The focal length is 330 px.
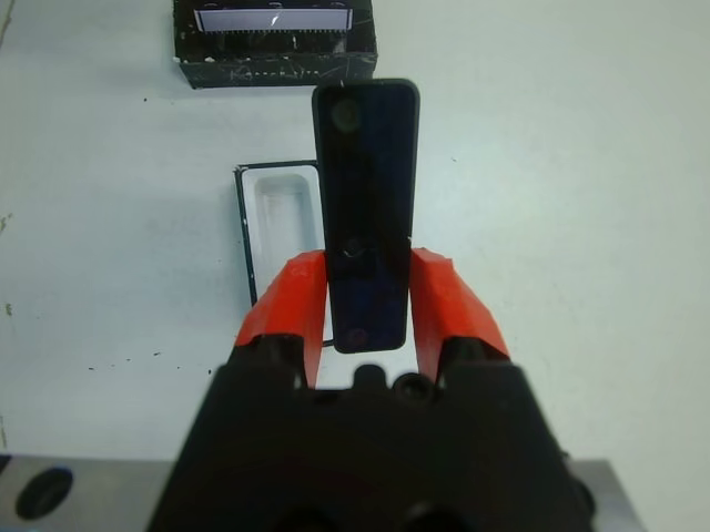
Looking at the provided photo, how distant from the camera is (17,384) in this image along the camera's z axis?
0.597 feet

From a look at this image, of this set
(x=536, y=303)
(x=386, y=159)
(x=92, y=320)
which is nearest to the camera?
(x=386, y=159)

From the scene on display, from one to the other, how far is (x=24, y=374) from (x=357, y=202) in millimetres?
220

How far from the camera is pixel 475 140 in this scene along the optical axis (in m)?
0.226

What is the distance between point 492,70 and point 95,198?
26.8cm

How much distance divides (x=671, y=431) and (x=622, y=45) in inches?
11.58

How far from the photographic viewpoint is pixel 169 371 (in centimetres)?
19.3

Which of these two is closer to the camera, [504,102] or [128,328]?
[128,328]

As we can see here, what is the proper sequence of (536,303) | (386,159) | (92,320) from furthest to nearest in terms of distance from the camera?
1. (536,303)
2. (92,320)
3. (386,159)

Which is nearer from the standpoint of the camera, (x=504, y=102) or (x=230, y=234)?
(x=230, y=234)

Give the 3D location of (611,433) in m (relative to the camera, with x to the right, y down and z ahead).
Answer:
(0.175, 0.105, 0.233)

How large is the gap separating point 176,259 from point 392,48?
0.639 ft

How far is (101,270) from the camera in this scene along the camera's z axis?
7.50 inches

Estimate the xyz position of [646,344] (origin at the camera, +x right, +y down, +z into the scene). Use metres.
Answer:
(0.205, 0.042, 0.239)

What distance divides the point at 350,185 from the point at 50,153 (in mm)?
204

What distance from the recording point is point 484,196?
225 millimetres

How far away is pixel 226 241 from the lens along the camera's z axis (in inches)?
7.89

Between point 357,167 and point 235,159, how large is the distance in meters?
0.135

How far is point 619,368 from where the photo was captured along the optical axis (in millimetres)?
236

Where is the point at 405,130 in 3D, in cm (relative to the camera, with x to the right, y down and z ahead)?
(1.2, -4.6, 9.7)

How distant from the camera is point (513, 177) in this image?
0.751ft

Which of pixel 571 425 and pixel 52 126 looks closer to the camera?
pixel 52 126

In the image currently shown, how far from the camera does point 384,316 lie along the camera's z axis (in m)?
0.125
